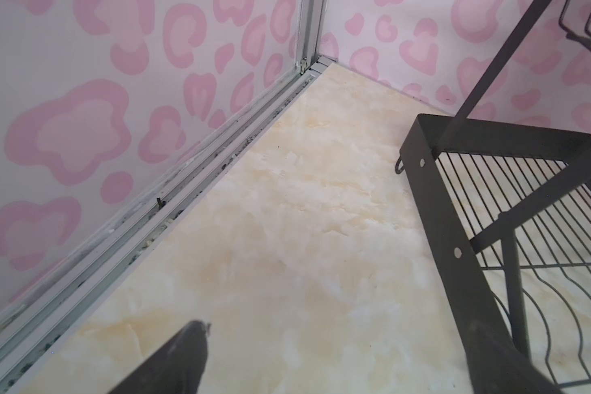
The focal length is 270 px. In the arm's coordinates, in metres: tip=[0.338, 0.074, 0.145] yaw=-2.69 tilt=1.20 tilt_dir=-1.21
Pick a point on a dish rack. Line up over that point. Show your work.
Dish rack: pixel (547, 333)
Going straight down, the gripper lands at: (293, 387)
Gap right in the image: about 0.226 m
Gap up in the image: about 0.040 m
Image right, in the arm's axes = (cos(yaw), sin(yaw)) = (cos(-2.69), sin(-2.69)) = (-0.900, -0.436)
Image up, in the arm's axes = (-sin(yaw), cos(yaw)) = (0.436, -0.900)
Move = gap right * image right + gap up * image up = 0.226 * (-0.900, -0.436) + 0.040 * (0.436, -0.900) = (-0.186, -0.135) m
Goal = tip + move = (0.338, 0.074) + (-0.186, -0.135) = (0.152, -0.061) m
Length of the move = sqrt((-0.186)^2 + (-0.135)^2) = 0.230 m
Lined up before the move (within 0.02 m)? 0.230 >= 0.02, so no
